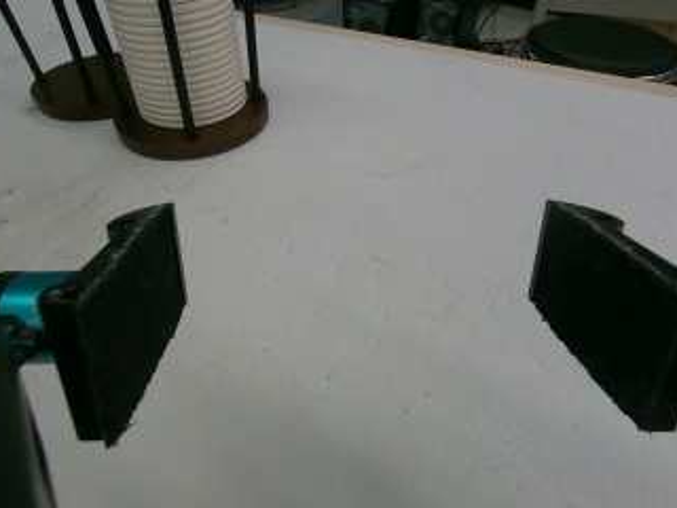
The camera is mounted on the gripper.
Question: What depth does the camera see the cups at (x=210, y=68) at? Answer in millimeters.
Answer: 283

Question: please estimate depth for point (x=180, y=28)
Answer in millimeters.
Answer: 259

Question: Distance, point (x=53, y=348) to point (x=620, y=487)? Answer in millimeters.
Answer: 170

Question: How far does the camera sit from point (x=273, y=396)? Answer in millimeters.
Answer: 173

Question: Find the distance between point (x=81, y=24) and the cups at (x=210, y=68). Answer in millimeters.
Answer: 324

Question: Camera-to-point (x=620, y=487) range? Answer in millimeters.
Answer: 152

